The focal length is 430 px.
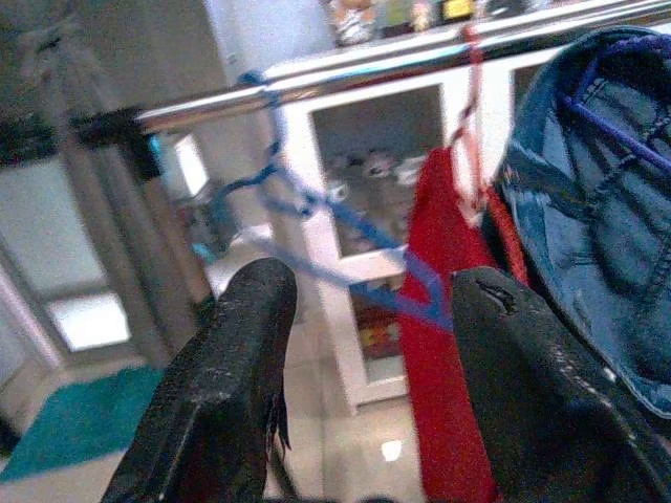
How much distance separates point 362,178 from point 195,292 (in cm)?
53.5

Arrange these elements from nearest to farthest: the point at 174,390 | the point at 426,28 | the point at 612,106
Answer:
the point at 174,390
the point at 612,106
the point at 426,28

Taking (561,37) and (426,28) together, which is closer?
(561,37)

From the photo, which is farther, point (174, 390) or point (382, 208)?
point (382, 208)

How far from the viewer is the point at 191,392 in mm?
60

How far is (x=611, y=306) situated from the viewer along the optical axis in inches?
11.86

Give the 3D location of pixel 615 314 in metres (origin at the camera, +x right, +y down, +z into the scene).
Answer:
(0.198, 0.047, 0.300)

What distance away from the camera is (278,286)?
3.41 inches

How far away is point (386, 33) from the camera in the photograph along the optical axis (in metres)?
0.924

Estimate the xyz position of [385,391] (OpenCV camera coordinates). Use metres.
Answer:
(0.111, 0.348, 1.037)

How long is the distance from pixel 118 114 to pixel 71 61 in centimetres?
82.2

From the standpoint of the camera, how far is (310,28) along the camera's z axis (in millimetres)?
994

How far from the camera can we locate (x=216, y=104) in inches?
11.82

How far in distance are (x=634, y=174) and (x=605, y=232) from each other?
0.142ft

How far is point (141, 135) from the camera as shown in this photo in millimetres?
312

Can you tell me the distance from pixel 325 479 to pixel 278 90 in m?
0.911

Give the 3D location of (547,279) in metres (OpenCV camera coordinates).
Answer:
(0.143, 0.020, 0.289)

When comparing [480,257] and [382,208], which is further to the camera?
[382,208]

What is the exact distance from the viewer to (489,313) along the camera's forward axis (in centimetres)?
8.0

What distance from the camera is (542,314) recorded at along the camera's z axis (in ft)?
0.244

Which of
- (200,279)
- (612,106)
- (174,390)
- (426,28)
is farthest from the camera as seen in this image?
(426,28)

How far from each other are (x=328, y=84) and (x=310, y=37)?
0.809m

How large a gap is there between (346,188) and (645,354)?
656 mm
